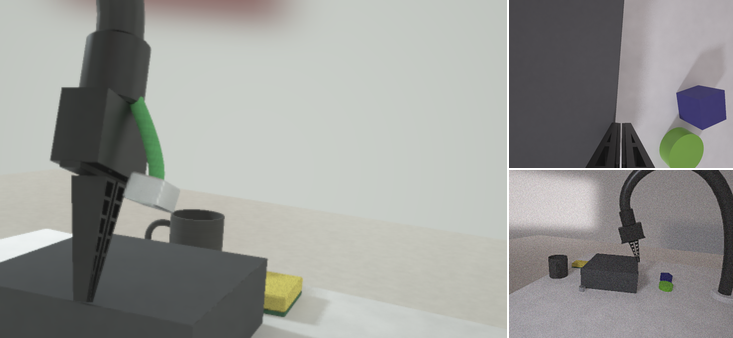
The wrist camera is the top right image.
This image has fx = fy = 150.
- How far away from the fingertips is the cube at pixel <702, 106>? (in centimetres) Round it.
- approx 12 centimetres
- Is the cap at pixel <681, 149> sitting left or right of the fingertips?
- That's right.
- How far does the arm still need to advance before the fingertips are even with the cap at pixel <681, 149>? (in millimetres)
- Approx. 87 millimetres.
